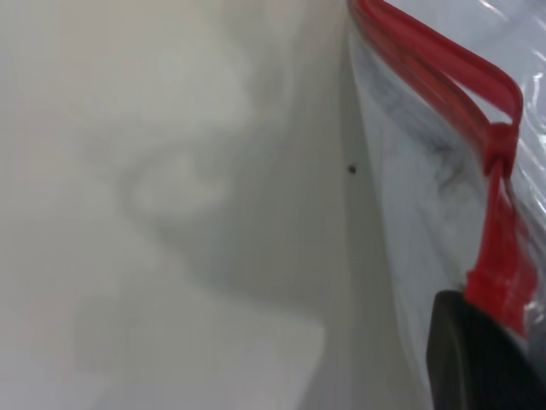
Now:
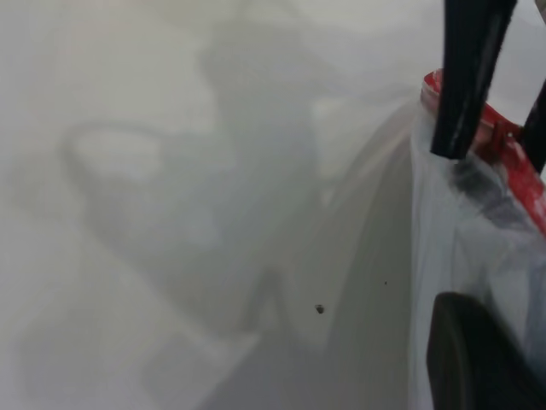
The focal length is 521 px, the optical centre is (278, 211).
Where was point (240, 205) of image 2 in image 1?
[244, 94]
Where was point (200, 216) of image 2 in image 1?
[208, 118]
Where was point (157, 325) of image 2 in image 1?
[198, 230]
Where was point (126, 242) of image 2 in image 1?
[145, 164]
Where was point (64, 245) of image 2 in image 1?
[89, 185]
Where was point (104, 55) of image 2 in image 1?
out of view
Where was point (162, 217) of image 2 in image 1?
[172, 131]
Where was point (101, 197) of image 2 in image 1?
[108, 131]
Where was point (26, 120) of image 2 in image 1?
[16, 80]
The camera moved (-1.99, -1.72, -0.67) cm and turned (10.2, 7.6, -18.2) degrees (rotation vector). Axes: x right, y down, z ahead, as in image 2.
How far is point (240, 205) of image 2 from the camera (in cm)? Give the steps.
In image 1: (244, 94)
Lens distortion: small
Without the rotation = (244, 94) rotated by (-10.2, -7.6, 18.2) degrees = (200, 171)
Disparity in x = 200 - 240 = -40 px
Pixels from centre = 200 - 278 = -78 px
Depth = (focal length × move right - pixels from centre × move ahead) / disparity = (521 × (-1.99) - (-78) × (-0.67)) / (-40) = (-1036.79 - 52.26) / (-40) = -1089.05 / (-40) = 27.2 cm
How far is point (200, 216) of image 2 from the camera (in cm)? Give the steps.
In image 1: (208, 118)
Lens distortion: small
Without the rotation = (208, 118) rotated by (-10.2, -7.6, 18.2) degrees = (157, 181)
Disparity in x = 157 - 200 = -43 px
Pixels from centre = 157 - 278 = -121 px
Depth = (focal length × move right - pixels from centre × move ahead) / disparity = (521 × (-1.99) - (-121) × (-0.67)) / (-43) = (-1036.79 - 81.07) / (-43) = -1117.86 / (-43) = 26.0 cm
